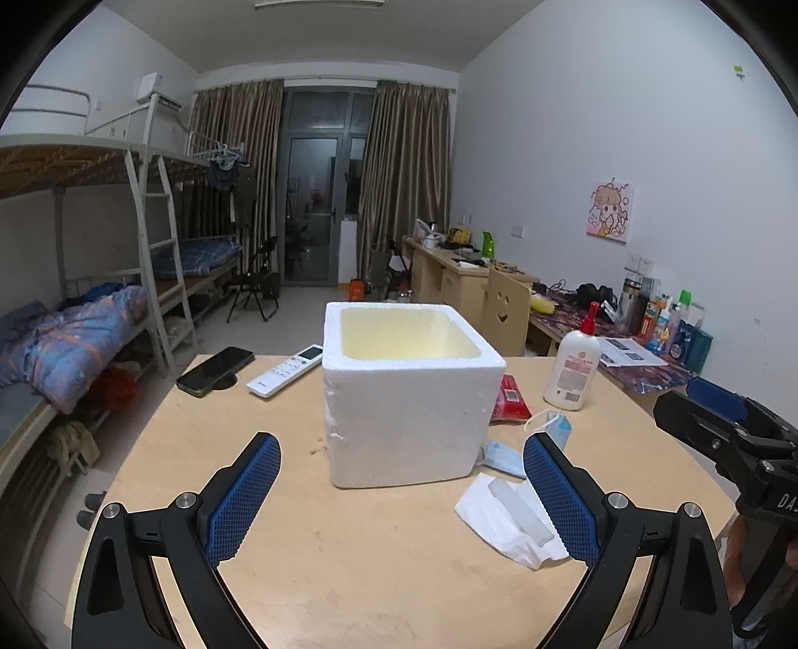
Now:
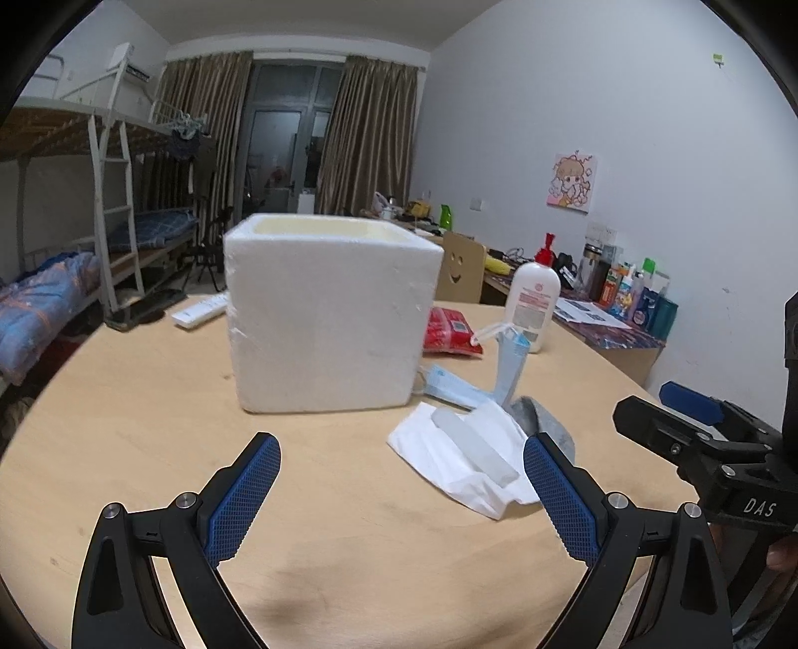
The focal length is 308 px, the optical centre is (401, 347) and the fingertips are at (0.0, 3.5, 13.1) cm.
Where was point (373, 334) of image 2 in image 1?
[447, 431]
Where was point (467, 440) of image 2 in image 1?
[517, 508]
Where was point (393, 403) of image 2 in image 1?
[458, 475]
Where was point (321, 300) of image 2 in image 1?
[407, 411]
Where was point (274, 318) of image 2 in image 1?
[368, 425]
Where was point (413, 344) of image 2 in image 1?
[478, 435]
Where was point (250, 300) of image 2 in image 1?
[347, 414]
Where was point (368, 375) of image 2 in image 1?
[440, 459]
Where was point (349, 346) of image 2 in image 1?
[427, 441]
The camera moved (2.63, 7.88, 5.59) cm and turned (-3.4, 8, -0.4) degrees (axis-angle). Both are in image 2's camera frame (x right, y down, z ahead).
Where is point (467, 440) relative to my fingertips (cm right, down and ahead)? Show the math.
In image 1: (517, 508)
Lens distortion: too large to triangulate
Depth: about 25.8 cm
Right of the camera: about 5.9 cm
Down from the camera: about 8.2 cm
Offset = (right, down, depth) - fingertips = (5.9, 8.2, 25.8) - (0.0, 3.5, 13.1) = (5.9, 4.7, 12.7) cm
Is that point where the fingertips would close? no
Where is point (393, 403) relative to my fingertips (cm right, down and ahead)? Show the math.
In image 1: (458, 475)
Lens distortion: too large to triangulate
Depth: about 30.2 cm
Right of the camera = (x - centre x) * depth / focal length = (393 - 401) * 30.2 / 308 = -0.8 cm
Down from the camera = (y - centre y) * depth / focal length = (403 - 347) * 30.2 / 308 = 5.5 cm
Offset = (right, down, depth) - fingertips = (-0.8, 5.5, 30.2) - (0.0, 3.5, 13.1) = (-0.8, 2.0, 17.1) cm
Is that point where the fingertips would close? no
